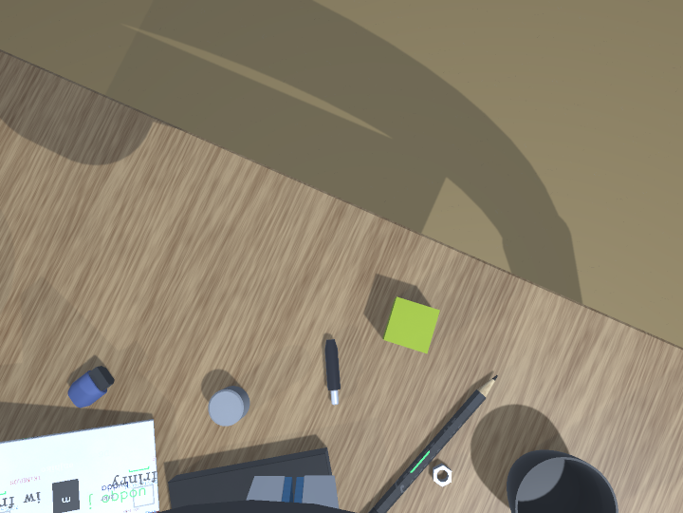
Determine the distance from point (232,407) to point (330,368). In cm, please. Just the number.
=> 7.5
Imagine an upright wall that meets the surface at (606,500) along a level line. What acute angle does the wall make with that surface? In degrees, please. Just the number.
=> 3
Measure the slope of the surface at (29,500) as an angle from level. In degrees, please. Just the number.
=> 20
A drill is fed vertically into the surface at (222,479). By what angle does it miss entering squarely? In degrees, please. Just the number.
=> 0
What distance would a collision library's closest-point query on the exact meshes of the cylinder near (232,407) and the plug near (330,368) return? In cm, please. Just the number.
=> 6.0
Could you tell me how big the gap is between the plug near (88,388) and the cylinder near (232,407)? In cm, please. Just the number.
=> 7.9
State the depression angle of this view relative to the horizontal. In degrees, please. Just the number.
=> 83
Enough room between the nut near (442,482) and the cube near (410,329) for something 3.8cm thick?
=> yep
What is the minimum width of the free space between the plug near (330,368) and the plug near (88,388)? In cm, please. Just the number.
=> 16.1
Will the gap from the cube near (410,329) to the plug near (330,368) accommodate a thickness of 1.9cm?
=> yep
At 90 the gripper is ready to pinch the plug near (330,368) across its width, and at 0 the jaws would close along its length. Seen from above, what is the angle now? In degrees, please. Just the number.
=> 86
